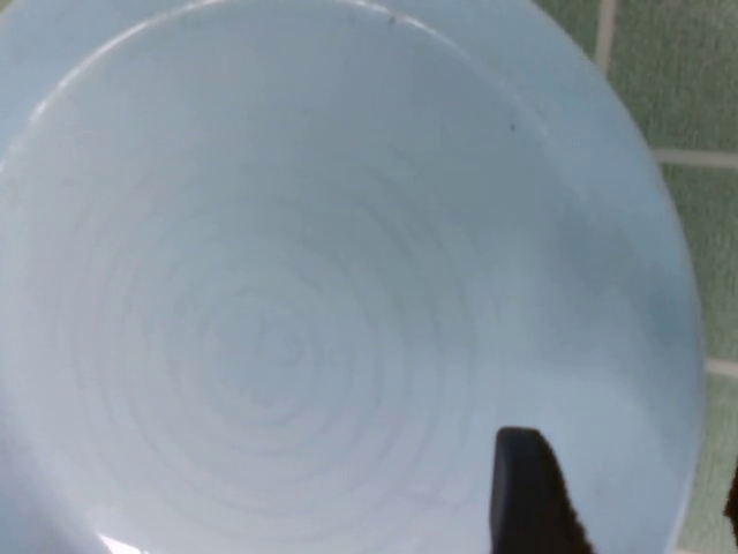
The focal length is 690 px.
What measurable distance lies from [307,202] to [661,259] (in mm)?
85

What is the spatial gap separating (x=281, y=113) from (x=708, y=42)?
0.324 ft

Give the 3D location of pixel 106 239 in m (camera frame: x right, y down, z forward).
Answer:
(-0.069, -0.013, 0.192)

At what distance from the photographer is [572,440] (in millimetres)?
165

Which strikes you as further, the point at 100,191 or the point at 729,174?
the point at 100,191

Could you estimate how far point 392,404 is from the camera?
0.574 ft

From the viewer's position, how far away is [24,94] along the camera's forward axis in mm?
196

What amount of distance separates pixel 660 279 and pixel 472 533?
76 mm

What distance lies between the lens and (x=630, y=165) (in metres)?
0.16

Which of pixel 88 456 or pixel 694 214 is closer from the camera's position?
pixel 694 214

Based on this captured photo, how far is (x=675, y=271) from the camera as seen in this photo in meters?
0.16

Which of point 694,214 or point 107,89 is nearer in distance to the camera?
point 694,214

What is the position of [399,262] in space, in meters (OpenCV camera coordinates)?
(0.010, -0.006, 0.172)

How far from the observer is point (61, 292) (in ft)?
0.65

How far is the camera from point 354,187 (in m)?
0.17

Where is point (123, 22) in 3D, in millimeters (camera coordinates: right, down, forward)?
(-62, -70, 186)

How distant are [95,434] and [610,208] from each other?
5.87 inches

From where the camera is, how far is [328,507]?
7.14 inches

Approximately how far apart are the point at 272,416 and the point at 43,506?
0.08 meters

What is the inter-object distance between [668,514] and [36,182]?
18.4 cm

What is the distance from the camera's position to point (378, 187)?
0.564ft
